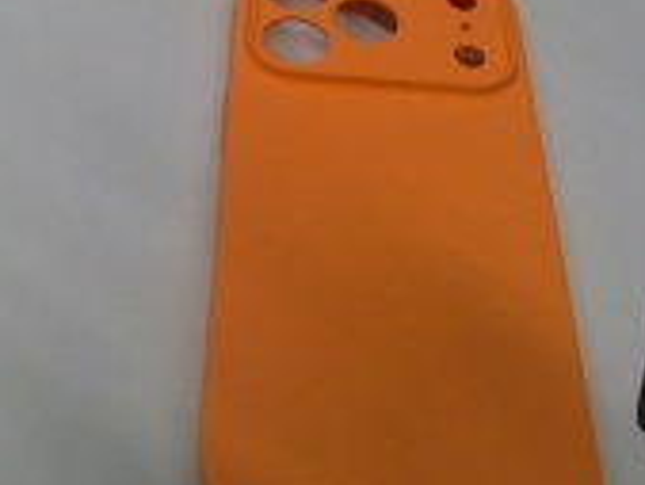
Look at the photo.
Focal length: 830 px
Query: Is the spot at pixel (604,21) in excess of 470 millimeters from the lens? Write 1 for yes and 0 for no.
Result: 0
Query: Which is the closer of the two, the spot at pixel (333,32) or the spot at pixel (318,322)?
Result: spot at pixel (318,322)
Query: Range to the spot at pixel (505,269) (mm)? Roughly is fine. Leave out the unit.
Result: 187
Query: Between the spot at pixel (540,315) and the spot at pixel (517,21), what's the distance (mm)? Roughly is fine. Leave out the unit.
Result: 85
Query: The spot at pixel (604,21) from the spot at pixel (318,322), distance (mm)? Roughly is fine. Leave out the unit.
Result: 131
